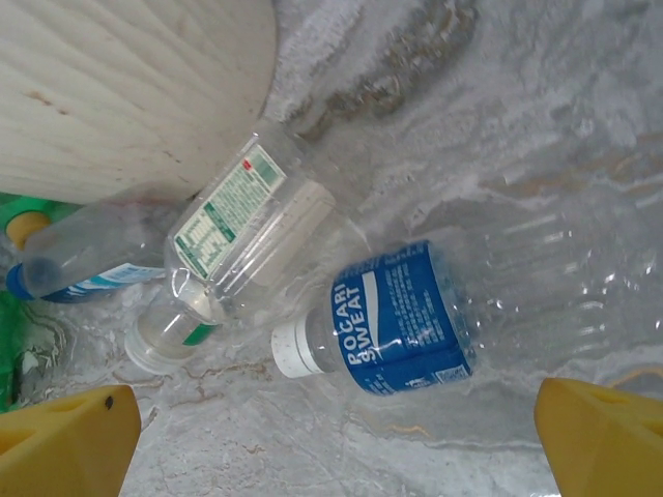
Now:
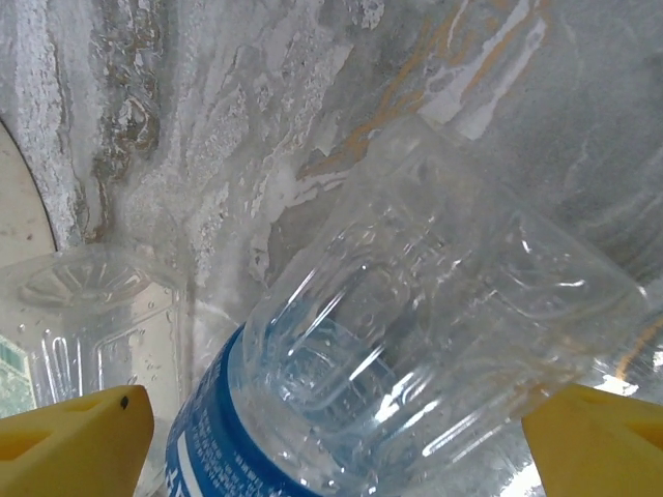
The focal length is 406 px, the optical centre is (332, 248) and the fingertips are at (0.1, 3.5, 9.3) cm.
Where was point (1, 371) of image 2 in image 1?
[248, 177]
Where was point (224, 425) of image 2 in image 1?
[429, 272]
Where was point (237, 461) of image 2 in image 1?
[425, 294]
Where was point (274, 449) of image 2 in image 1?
[447, 297]
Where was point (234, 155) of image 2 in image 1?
[444, 150]
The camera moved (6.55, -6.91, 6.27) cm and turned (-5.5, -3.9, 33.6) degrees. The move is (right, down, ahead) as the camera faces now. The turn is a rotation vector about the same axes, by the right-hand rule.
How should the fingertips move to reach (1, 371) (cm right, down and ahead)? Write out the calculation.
Same point in image 1: (248, 177)
Lens distortion: small
With the camera's turn undone = (248, 177) rotated by (5.5, 3.9, -33.6) degrees = (238, 191)
Shift in x = 238 - 1 = 237 px
Pixels from centre = 238 - 332 = -94 px
Depth = (focal length · move right - pixels from centre · move ahead) / shift = (406 · 6.55 - (-94) · 6.27) / 237 = (2659.3 - (-589.38)) / 237 = 3248.68 / 237 = 13.7 cm
Right of the camera = (x - centre x) · depth / focal length = (1 - 332) · 13.7 / 406 = -11.2 cm
Down from the camera = (y - centre y) · depth / focal length = (371 - 248) · 13.7 / 406 = 4.2 cm
From the fingertips = (right, down, depth) - fingertips = (-11.2, 4.2, 13.7) - (0.1, 3.5, 9.3) = (-11.3, 0.7, 4.4) cm
Between the fingers? no
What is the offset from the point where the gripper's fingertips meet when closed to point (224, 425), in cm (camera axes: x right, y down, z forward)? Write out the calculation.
Same point in image 1: (429, 272)
Lens distortion: small
With the camera's turn undone = (429, 272) rotated by (5.5, 3.9, -33.6) degrees = (444, 168)
Shift in y = 168 - 425 = -257 px
Pixels from centre = 168 - 248 = -80 px
Depth = (focal length · move down - pixels from centre · move ahead) / shift = (406 · (-6.91) - (-80) · 6.27) / (-257) = (-2805.46 - (-501.6)) / (-257) = -2303.86 / (-257) = 9.0 cm
Right of the camera = (x - centre x) · depth / focal length = (224 - 332) · 9.0 / 406 = -2.4 cm
Down from the camera = (y - centre y) · depth / focal length = (425 - 248) · 9.0 / 406 = 3.9 cm
From the fingertips = (right, down, depth) - fingertips = (-2.4, 3.9, 9.0) - (0.1, 3.5, 9.3) = (-2.5, 0.4, -0.3) cm
Between the fingers? maybe
